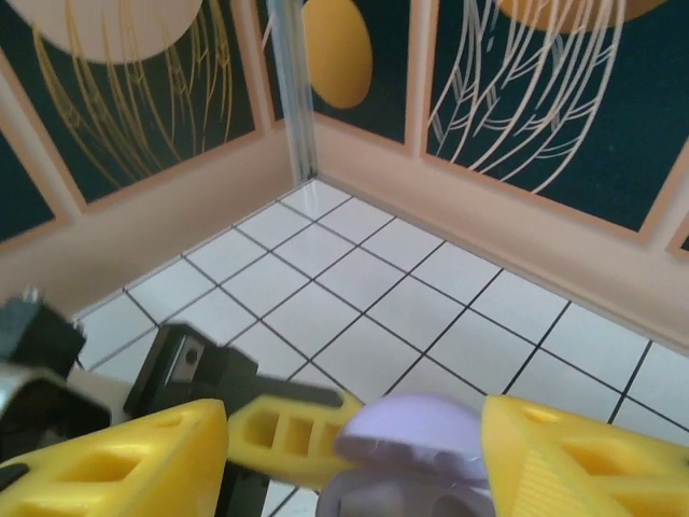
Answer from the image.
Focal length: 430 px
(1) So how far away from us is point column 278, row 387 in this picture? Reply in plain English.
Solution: Close to 0.13 m.
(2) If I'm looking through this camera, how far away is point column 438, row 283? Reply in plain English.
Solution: Roughly 0.61 m.
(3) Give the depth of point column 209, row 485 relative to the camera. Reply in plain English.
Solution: About 0.08 m.
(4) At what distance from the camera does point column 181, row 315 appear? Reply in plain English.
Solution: The depth is 0.59 m.
